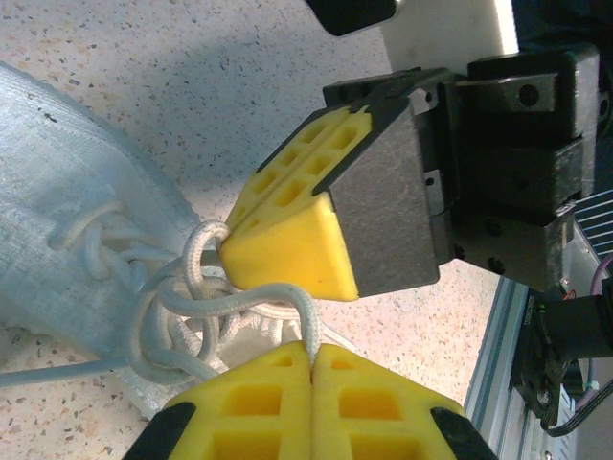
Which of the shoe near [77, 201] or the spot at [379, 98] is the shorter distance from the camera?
The spot at [379, 98]
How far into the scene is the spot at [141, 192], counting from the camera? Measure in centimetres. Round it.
17 centimetres
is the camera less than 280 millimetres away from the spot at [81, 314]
Yes
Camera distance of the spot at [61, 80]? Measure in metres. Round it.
0.19 metres
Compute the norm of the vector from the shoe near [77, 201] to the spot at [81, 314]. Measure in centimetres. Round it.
5 centimetres
